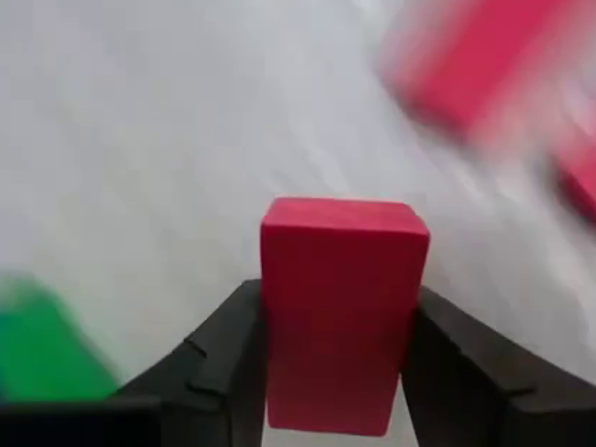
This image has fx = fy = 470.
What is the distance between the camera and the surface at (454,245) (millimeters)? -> 129 mm
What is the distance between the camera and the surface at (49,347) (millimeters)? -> 171 mm
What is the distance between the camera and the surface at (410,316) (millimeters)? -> 89 mm
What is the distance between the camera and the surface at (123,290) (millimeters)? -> 166 mm
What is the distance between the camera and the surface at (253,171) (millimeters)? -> 152 mm
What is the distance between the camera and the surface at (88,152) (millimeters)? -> 176 mm
